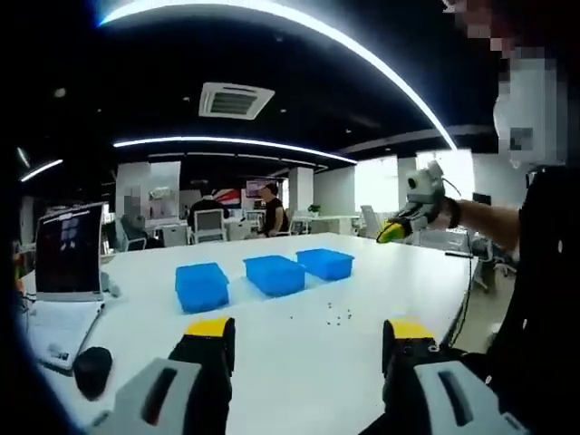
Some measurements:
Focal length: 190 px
the white table located at column 272, row 353 camera distance (metres) = 0.2
the surface at column 217, row 238 camera distance (metres) = 2.6
the surface at column 325, row 285 camera distance (metres) = 0.5
the surface at column 331, row 101 camera distance (metres) = 2.4
the surface at column 325, row 170 camera distance (metres) = 5.5
the surface at column 305, row 106 camera distance (metres) = 2.5
the surface at column 401, row 138 depth (metres) = 3.4
the surface at column 199, row 231 distance to camera (metres) = 2.4
